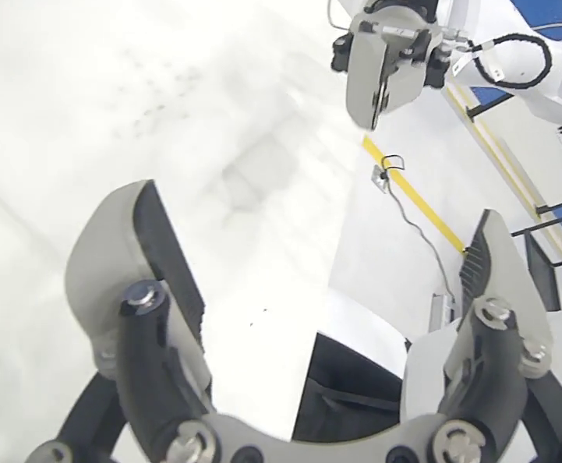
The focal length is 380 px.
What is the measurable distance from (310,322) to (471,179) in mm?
2800

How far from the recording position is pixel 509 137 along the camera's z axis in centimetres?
320.1

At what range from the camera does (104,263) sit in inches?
3.76

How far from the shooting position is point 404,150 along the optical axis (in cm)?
216.0

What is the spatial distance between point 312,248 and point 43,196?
0.254 metres

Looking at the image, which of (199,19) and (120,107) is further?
(199,19)

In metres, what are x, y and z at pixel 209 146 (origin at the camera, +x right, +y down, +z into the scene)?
(-0.067, -0.080, 0.357)

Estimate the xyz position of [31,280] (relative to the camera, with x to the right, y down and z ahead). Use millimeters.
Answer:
(-149, 29, 241)

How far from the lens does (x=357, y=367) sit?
81.6 cm

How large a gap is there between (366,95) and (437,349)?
40.8 centimetres

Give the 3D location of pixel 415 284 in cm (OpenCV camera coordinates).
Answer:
(67.1, 26.9, 181.5)

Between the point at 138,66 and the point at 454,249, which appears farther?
the point at 454,249

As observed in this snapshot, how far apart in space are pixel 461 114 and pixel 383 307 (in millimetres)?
2298

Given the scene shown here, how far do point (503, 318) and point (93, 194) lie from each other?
271mm

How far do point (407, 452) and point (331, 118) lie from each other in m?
0.505

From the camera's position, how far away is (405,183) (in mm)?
2045

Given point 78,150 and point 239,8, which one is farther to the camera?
point 239,8

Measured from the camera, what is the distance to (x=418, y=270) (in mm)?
1869

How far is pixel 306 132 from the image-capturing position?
1.542 feet

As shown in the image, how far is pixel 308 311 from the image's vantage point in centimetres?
39.1

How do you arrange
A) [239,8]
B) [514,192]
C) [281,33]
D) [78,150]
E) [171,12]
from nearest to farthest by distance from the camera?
[78,150], [171,12], [239,8], [281,33], [514,192]

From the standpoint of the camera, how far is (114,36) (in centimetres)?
32.0

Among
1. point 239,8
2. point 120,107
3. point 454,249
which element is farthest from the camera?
point 454,249
